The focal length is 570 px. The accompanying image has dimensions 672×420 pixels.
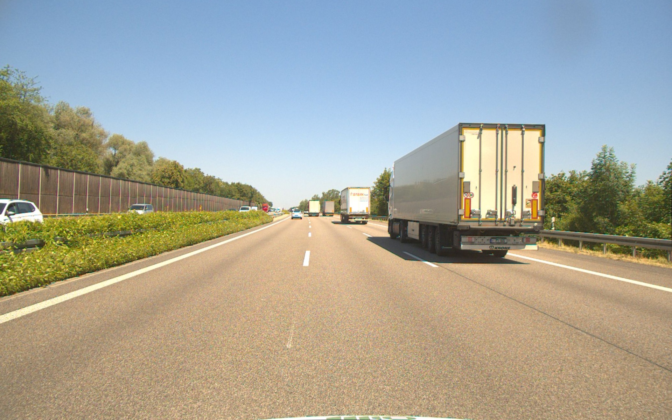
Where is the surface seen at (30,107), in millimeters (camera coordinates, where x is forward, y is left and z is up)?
(52847, 29066, 8795)

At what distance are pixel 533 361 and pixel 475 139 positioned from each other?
34.5 feet

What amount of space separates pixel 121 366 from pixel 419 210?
726 inches

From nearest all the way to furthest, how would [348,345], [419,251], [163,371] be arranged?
[163,371]
[348,345]
[419,251]

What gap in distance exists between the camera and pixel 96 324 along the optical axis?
297 inches

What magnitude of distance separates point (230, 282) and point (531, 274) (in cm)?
735

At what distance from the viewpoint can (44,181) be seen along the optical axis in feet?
186

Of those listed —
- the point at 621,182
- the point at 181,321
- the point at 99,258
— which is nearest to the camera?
the point at 181,321

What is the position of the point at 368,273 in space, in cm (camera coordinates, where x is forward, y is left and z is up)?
(1413, -66, -160)

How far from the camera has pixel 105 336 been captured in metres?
6.90

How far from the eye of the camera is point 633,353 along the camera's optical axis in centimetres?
623

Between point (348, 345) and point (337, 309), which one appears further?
point (337, 309)

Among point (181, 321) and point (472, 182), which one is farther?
point (472, 182)

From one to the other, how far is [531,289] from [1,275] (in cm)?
996

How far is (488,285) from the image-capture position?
39.1ft

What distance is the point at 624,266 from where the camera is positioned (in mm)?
16528

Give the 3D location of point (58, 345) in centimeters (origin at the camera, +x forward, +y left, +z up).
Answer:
(639, 319, -150)

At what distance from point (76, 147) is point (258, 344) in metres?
76.2

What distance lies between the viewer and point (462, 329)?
24.6 ft

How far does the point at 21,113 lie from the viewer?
175 feet

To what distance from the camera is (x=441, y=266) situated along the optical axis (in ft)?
53.0

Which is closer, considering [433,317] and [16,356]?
[16,356]

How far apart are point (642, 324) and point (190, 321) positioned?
6.26m
